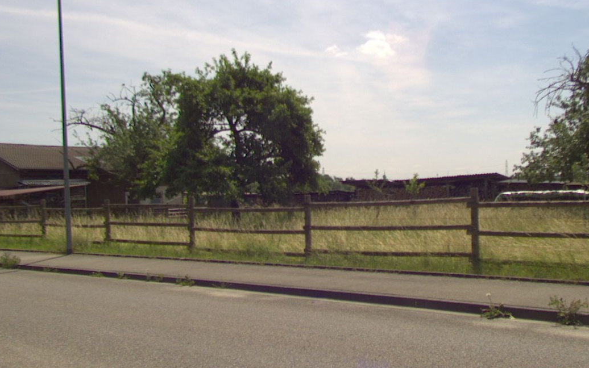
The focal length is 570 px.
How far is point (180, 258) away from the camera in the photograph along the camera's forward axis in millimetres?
14018

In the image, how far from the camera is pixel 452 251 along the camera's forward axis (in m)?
10.5

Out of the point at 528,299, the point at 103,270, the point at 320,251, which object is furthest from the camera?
the point at 103,270

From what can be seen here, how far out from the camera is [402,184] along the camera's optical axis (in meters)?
37.8

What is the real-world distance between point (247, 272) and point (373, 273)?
2.68 m

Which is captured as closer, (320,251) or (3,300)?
(3,300)

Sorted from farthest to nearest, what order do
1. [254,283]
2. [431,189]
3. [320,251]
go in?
[431,189] > [320,251] > [254,283]

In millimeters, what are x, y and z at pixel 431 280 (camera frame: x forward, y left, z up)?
(9403, -2306, -1587)

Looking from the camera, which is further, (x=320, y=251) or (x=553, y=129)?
(x=553, y=129)

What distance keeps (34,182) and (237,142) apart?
2167 cm

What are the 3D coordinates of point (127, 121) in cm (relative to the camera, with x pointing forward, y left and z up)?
(3555, 1026, 373)

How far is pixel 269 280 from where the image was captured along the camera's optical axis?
34.1ft

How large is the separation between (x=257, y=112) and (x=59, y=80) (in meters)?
9.77

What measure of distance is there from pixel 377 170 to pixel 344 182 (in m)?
18.7

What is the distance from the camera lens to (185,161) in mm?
26073

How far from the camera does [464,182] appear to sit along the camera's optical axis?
117 feet

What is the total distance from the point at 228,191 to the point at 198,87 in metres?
5.72

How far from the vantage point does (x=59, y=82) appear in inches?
659

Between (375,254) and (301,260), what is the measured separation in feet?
6.34

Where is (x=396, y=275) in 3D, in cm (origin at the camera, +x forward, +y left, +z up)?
(1008, -184, -160)

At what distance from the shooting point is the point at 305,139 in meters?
25.2

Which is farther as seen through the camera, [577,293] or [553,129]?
[553,129]

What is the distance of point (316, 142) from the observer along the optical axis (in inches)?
1052
